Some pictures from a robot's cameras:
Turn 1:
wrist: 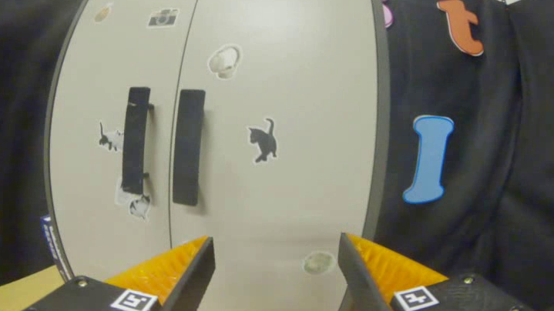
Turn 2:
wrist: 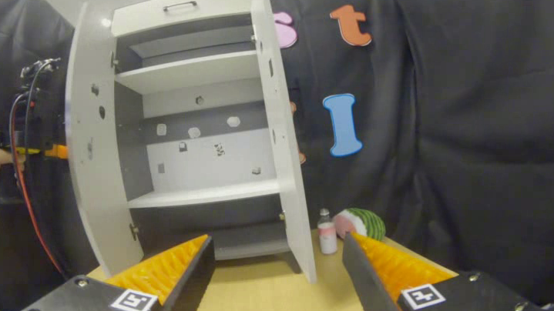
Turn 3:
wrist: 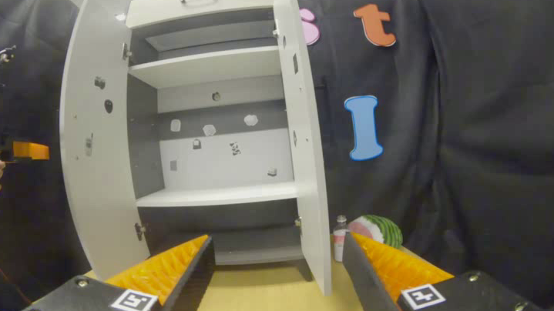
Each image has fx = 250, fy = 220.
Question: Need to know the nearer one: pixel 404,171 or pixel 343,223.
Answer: Pixel 343,223 is closest.

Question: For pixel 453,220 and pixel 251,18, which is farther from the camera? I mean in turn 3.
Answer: Pixel 453,220 sits farther back.

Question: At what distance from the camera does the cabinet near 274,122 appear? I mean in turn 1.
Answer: I'd say 29.3 cm.

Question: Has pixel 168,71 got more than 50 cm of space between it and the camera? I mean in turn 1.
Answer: No.

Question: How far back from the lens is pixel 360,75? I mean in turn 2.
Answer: Maybe 109.2 cm.

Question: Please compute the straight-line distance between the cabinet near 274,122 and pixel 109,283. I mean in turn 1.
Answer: I'd say 25.2 cm.

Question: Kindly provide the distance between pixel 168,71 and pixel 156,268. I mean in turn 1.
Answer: Best guess: 29.4 cm.

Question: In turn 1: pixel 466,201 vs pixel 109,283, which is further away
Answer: I'd go with pixel 466,201.

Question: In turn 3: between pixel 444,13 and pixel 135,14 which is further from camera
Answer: That's pixel 444,13.

